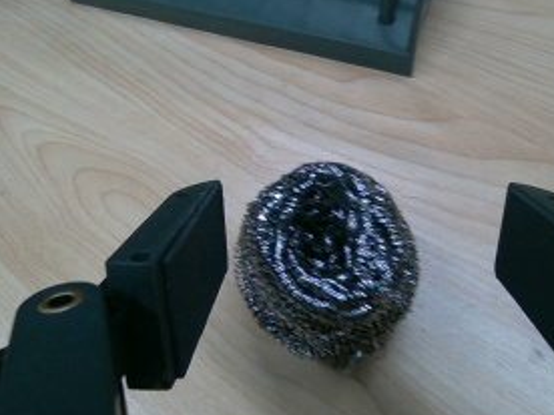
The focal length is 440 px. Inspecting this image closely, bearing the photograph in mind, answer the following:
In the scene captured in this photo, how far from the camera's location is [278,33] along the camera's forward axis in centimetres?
23.5

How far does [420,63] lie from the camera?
22.0 cm

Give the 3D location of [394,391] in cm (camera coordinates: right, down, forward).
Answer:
(3.8, 6.0, 14.0)

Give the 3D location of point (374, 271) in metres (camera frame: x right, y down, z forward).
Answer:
(0.026, 0.017, 0.114)

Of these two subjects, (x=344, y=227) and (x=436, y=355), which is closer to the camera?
(x=344, y=227)

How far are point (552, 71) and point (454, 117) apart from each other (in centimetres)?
6.2

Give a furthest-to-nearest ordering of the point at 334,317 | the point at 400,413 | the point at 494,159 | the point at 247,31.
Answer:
the point at 247,31 > the point at 494,159 > the point at 400,413 > the point at 334,317

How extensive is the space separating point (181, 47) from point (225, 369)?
0.598 feet

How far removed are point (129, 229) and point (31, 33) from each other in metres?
0.17

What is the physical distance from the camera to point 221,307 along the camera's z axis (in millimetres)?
165

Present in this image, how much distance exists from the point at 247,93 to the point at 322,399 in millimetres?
150

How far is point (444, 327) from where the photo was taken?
14.8 cm

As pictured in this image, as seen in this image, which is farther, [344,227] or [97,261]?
[97,261]

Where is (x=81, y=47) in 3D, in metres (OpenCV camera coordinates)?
(-0.114, -0.095, 0.267)

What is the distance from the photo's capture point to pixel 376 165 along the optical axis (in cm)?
18.9

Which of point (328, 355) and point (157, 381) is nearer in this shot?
point (157, 381)

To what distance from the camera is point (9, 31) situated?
28.8cm

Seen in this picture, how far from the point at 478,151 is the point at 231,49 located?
145mm

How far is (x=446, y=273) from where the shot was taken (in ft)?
0.52

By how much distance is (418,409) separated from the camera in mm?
136

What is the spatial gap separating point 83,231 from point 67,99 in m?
0.09

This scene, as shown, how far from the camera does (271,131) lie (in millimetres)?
209

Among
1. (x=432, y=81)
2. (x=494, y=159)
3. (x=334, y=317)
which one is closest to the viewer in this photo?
(x=334, y=317)
